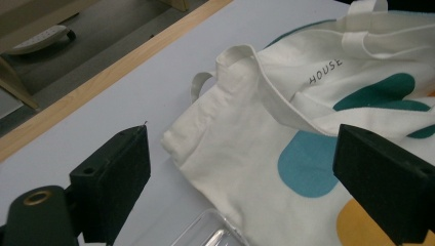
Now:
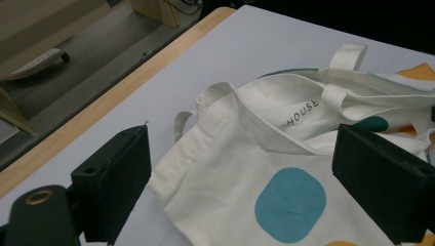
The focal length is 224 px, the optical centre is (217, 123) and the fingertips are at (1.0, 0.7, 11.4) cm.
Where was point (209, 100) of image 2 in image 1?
[229, 61]
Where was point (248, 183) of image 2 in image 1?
[272, 141]
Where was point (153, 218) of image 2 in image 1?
[169, 178]
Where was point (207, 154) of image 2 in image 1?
[228, 111]
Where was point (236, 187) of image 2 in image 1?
[258, 143]
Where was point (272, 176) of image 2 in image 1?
[296, 132]
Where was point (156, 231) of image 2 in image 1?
[172, 190]
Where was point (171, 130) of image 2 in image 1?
[188, 92]
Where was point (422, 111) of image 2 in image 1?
out of view
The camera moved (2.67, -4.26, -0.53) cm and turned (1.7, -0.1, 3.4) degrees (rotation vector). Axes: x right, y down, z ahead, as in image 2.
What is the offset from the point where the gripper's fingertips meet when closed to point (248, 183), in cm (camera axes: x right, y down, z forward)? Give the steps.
Same point in image 1: (272, 141)
Lens distortion: small
Corrected for the turn = (272, 141) rotated by (-1.7, 0.1, -3.4) degrees = (274, 144)
Disparity in y = 144 - 183 = -39 px
Pixels from centre = 144 - 123 = 21 px
Depth = (focal length · move down - pixels from centre · move ahead) / disparity = (224 · (-4.26) - 21 · (-0.53)) / (-39) = (-954.24 - (-11.13)) / (-39) = -943.11 / (-39) = 24.2 cm
Right of the camera = (x - centre x) · depth / focal length = (248 - 217) · 24.2 / 224 = 3.3 cm
Down from the camera = (y - centre y) · depth / focal length = (183 - 123) · 24.2 / 224 = 6.5 cm
Offset = (right, down, depth) - fingertips = (3.3, 6.5, 24.2) - (1.0, 0.7, 11.4) = (2.3, 5.8, 12.8) cm
Would the fingertips close on that exact spot? no
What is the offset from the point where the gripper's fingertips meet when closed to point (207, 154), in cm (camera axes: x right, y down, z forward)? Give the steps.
Same point in image 1: (228, 111)
Lens distortion: small
Corrected for the turn = (228, 111) rotated by (-1.7, 0.1, -3.4) degrees = (228, 117)
Disparity in y = 117 - 154 = -37 px
Pixels from centre = 117 - 123 = -6 px
Depth = (focal length · move down - pixels from centre · move ahead) / disparity = (224 · (-4.26) - (-6) · (-0.53)) / (-37) = (-954.24 - 3.18) / (-37) = -957.42 / (-37) = 25.9 cm
Right of the camera = (x - centre x) · depth / focal length = (207 - 217) · 25.9 / 224 = -1.2 cm
Down from the camera = (y - centre y) · depth / focal length = (154 - 123) · 25.9 / 224 = 3.6 cm
Offset = (right, down, depth) - fingertips = (-1.2, 3.6, 25.9) - (1.0, 0.7, 11.4) = (-2.2, 2.9, 14.5) cm
Would the fingertips close on that exact spot? no
